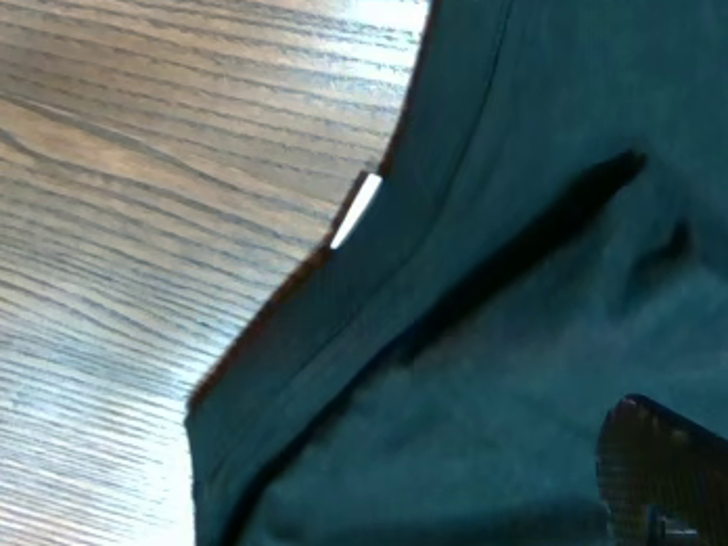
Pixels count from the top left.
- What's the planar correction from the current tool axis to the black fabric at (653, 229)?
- 11.5 centimetres to the right, 3.4 centimetres down
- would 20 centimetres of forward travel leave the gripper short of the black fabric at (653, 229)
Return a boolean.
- false
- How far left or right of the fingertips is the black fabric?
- 11.5 centimetres to the right
